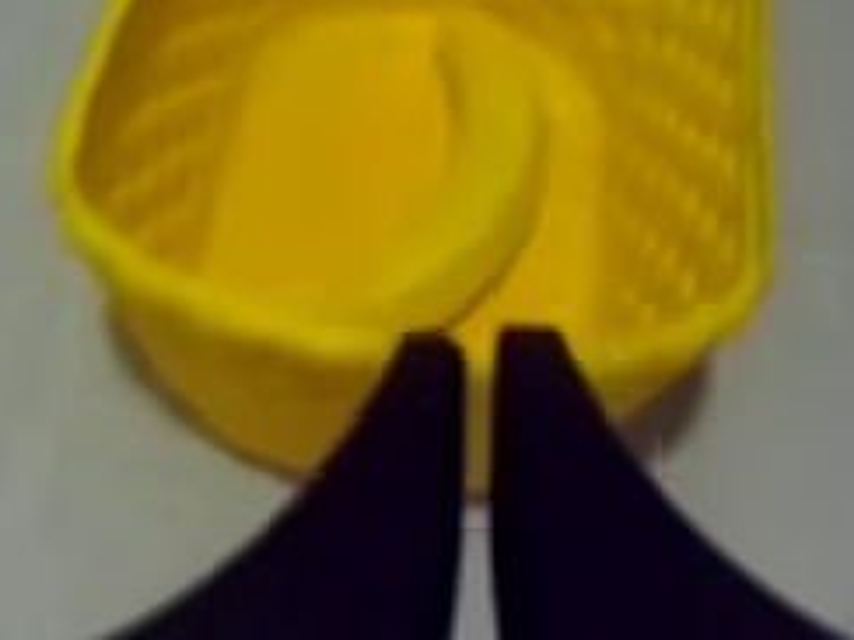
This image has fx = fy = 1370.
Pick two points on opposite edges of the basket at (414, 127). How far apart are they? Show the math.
Actual span ≈ 17.7 cm
Opposite edges: (70, 99), (768, 151)
Apparent span = √((768 − 70)² + (151 − 99)²) = 700 px
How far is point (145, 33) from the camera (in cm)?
36.4
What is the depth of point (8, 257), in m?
0.408
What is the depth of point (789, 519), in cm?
39.5
